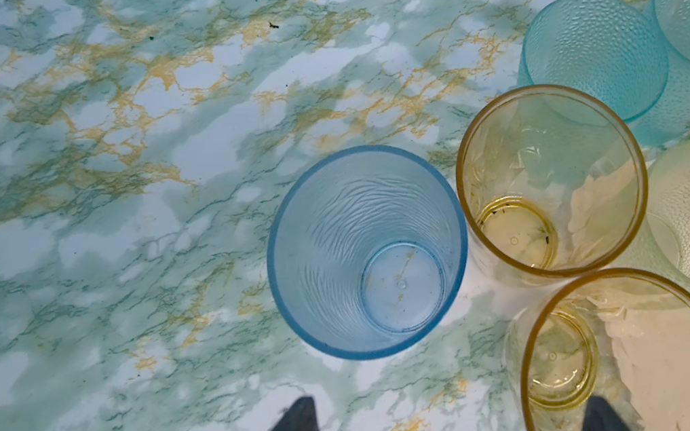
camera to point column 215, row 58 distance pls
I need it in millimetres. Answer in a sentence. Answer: The range from the camera to point column 215, row 58 is 407mm.
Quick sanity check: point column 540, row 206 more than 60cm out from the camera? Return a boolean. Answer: false
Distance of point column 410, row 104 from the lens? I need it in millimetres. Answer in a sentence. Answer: The estimated depth of point column 410, row 104 from the camera is 359mm.
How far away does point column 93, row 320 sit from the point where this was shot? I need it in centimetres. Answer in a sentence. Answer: From the lens, point column 93, row 320 is about 37.0cm away.
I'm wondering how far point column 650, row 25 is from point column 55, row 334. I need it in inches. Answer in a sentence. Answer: The distance of point column 55, row 334 from point column 650, row 25 is about 16.7in.
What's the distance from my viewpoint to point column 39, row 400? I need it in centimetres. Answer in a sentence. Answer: Point column 39, row 400 has a depth from the camera of 36.4cm.
